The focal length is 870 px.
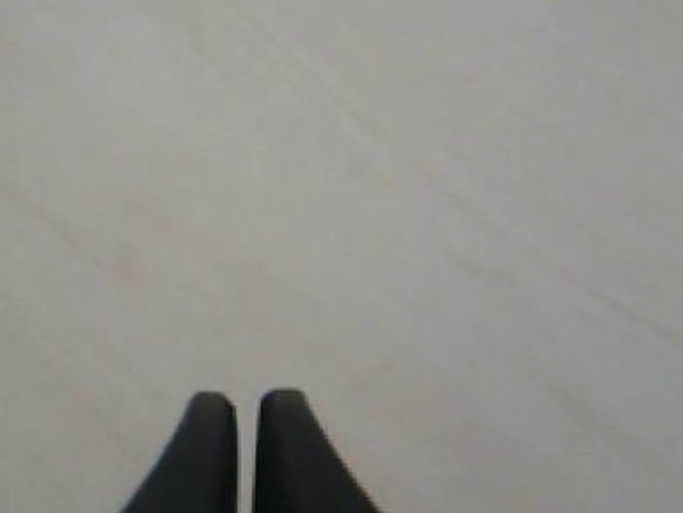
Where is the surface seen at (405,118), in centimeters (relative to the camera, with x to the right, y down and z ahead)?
(1.4, -3.0, 19.1)

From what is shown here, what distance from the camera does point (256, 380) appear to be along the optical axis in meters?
0.20

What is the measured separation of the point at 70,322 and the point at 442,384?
9.3cm

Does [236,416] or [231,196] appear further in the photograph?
[231,196]

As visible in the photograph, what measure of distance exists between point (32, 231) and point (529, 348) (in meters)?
0.12

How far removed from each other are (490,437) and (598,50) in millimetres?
81

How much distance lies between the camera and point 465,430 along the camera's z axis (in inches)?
7.37

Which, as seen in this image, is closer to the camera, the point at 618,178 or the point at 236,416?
the point at 236,416

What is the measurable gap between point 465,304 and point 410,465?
0.119 ft

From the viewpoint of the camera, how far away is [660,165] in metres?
0.18

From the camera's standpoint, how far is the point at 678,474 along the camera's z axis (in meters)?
0.18

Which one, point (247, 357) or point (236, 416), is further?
point (247, 357)

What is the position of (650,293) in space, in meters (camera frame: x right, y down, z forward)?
(0.059, 0.007, 0.177)

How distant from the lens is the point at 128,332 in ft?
0.69

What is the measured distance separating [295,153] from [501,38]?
50 mm

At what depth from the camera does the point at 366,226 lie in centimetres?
19.3

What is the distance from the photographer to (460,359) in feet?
0.61

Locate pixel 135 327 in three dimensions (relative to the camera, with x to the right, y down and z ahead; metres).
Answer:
(-0.050, 0.017, 0.210)

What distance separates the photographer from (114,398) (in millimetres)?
211

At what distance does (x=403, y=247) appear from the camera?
19.1cm

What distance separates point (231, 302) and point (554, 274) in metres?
0.07
